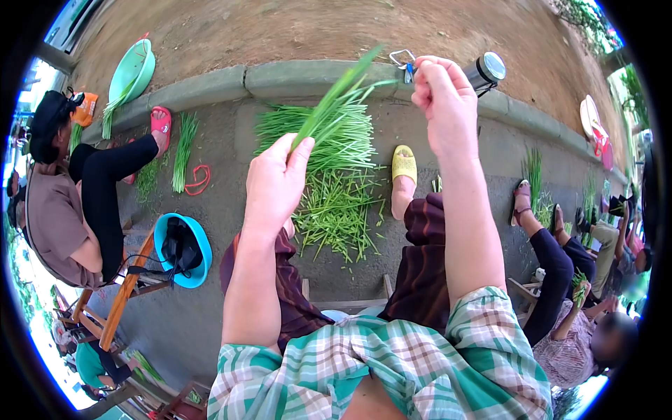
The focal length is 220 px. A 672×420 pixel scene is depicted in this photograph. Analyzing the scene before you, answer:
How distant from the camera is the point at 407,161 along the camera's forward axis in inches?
28.33

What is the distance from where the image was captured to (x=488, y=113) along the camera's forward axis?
66.1 centimetres

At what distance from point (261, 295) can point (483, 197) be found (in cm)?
29.9

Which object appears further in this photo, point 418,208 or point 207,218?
point 207,218

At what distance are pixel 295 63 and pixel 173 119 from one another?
638 millimetres

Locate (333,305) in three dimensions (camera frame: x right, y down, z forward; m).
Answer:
(0.004, 0.387, 0.721)

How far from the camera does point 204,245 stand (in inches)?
28.07

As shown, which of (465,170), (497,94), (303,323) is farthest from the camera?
(497,94)

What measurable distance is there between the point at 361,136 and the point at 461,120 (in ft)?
1.835

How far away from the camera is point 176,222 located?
715 millimetres

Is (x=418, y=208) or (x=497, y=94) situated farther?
(x=497, y=94)

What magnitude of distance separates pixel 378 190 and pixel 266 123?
479 mm

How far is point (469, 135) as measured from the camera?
0.615 feet

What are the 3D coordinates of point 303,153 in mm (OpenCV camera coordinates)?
(-36, -58, 263)

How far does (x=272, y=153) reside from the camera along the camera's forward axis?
235mm

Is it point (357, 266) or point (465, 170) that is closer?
point (465, 170)

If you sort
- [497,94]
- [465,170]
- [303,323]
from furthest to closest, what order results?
[497,94] > [303,323] > [465,170]

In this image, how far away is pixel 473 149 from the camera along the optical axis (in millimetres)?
194

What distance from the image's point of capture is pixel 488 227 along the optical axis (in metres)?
0.216

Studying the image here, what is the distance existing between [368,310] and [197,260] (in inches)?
28.90

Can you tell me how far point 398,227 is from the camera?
779 millimetres

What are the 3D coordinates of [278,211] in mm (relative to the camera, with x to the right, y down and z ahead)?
(-59, 12, 231)

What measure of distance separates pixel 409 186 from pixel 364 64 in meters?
0.521
